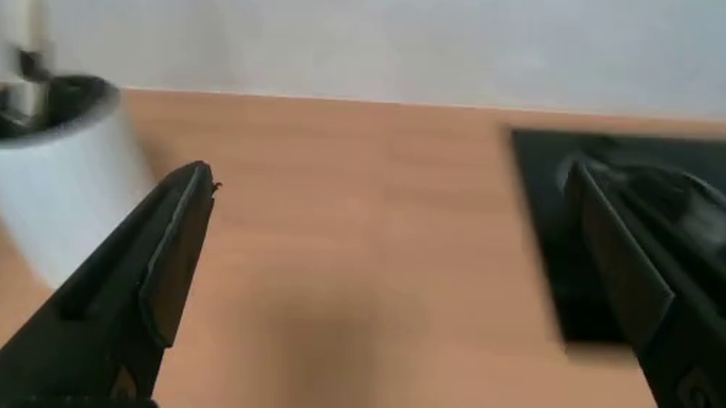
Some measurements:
The z-distance from the camera to the holder at (x=48, y=183) is 42.2 centimetres.
The z-distance from the camera to the point at (x=541, y=133) is 73.6 centimetres.
The z-distance from the camera to the point at (x=400, y=196) is 62.8 centimetres.
The z-distance from the camera to the point at (x=283, y=233) is 57.3 centimetres.
The z-distance from the camera to the point at (x=606, y=143) is 70.5 centimetres.
The z-distance from the camera to the point at (x=332, y=44) is 80.2 centimetres.
